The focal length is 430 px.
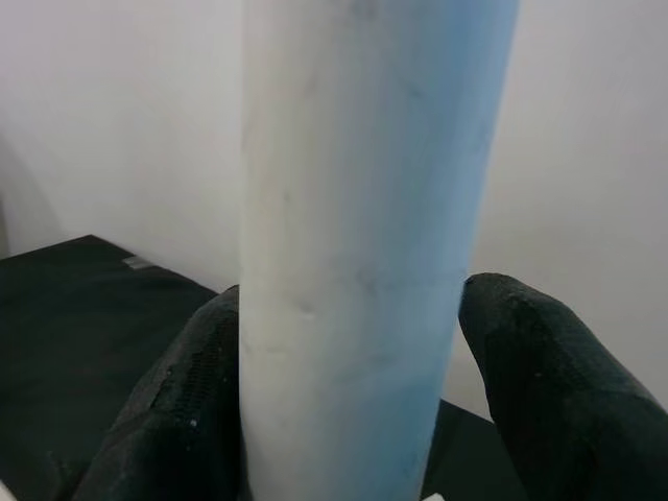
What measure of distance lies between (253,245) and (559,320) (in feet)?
0.169

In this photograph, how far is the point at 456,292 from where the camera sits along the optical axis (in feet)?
0.222

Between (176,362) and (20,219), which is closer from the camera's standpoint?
(176,362)

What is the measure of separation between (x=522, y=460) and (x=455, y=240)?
0.124ft

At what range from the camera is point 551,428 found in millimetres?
61

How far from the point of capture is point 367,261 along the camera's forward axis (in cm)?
5.4

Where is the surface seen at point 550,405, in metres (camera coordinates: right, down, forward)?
(0.031, 0.023, 0.062)

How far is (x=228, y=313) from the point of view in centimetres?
7.5

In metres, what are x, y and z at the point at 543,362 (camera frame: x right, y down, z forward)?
(0.032, 0.017, 0.066)

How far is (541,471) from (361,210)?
4.8cm

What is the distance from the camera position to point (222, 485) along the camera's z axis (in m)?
0.063

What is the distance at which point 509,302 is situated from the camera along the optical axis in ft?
0.257

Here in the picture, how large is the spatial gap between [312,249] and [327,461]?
0.105ft

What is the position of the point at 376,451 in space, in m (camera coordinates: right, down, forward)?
(0.006, 0.030, 0.064)

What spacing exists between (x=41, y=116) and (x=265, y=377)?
3.116ft

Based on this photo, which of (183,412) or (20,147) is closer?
(183,412)

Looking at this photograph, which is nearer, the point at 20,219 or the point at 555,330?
the point at 555,330

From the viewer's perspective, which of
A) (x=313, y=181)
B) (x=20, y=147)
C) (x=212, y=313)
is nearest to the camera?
(x=313, y=181)

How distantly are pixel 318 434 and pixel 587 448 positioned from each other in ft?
0.118

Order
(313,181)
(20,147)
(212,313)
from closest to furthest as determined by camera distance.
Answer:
(313,181) → (212,313) → (20,147)

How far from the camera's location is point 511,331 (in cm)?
7.4

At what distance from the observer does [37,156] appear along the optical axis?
83.3 cm

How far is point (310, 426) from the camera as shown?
6.0 centimetres
